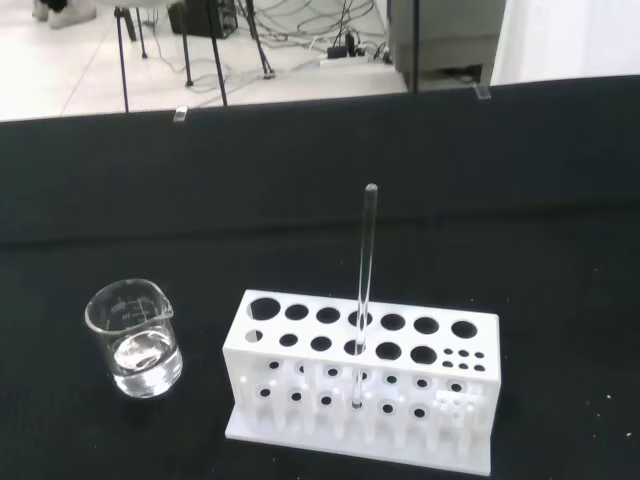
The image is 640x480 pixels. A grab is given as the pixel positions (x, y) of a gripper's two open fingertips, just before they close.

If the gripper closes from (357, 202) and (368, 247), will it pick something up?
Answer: Yes

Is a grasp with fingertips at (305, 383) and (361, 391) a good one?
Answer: No

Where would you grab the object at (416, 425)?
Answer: [[353, 235], [360, 209]]

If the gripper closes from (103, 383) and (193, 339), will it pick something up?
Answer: No

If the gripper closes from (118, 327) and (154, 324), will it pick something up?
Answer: No

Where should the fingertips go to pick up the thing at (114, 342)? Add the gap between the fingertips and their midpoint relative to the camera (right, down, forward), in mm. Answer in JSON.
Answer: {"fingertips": [[83, 345], [180, 307]], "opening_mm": 90, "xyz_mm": [-175, 79, 567]}

